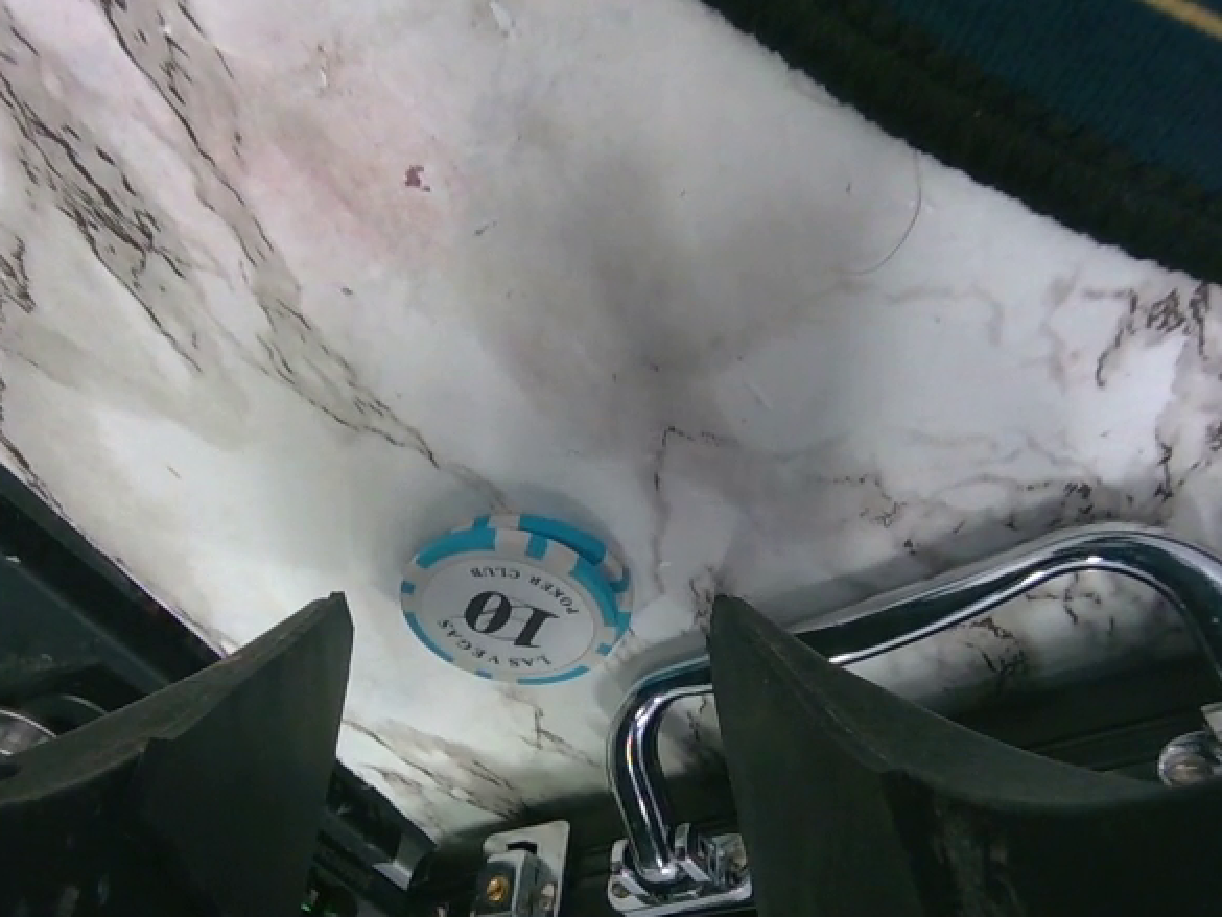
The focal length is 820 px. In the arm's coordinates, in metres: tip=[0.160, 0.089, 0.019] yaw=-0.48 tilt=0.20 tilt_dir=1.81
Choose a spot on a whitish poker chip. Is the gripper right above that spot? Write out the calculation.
Whitish poker chip: pixel (504, 604)
Going straight down, the gripper lands at: (528, 614)
Error right in the picture ≈ -0.004 m
Error up in the picture ≈ 0.001 m
Picture right, in the arm's axes = (cos(yaw), sin(yaw)) = (cos(-0.48), sin(-0.48)) = (0.887, -0.462)
Picture up, in the arm's axes = (-sin(yaw), cos(yaw)) = (0.462, 0.887)
Move = error right × picture right + error up × picture up = -0.004 × (0.887, -0.462) + 0.001 × (0.462, 0.887) = (-0.003, 0.003) m
Target = tip + move = (0.160, 0.089) + (-0.003, 0.003) = (0.157, 0.092) m
Length of the move = √((-0.003)² + 0.003²) = 0.004 m
Lined up (within 0.02 m)? 0.004 < 0.02, so yes
